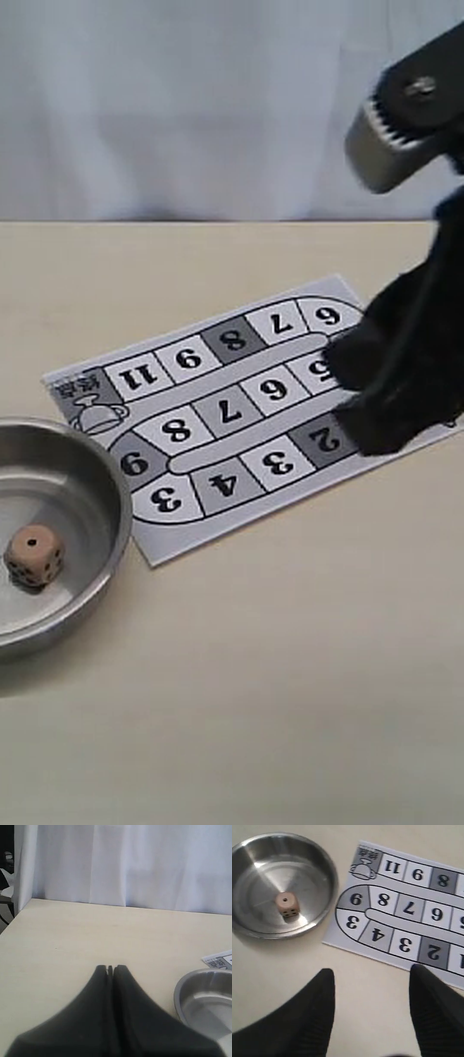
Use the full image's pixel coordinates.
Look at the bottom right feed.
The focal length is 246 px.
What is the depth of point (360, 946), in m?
0.380
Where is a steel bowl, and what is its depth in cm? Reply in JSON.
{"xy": [257, 877], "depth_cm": 40.7}
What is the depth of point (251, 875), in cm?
40.7
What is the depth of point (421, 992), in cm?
9.6
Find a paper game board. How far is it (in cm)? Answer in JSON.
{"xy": [423, 912], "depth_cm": 41.3}
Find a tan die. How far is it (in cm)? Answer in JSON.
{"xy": [285, 906], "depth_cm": 36.1}
